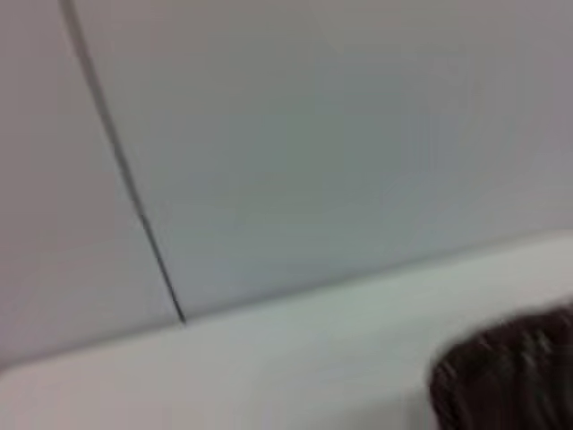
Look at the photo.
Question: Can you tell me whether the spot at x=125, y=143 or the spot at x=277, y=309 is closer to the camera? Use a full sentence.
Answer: Of the spot at x=125, y=143 and the spot at x=277, y=309, the one in front from the camera's view is the spot at x=125, y=143.

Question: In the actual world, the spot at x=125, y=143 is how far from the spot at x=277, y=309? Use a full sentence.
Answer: Taking depth into account, the spot at x=125, y=143 and the spot at x=277, y=309 are 0.204 m apart.

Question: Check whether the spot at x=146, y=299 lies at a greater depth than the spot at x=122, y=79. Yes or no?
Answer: Yes

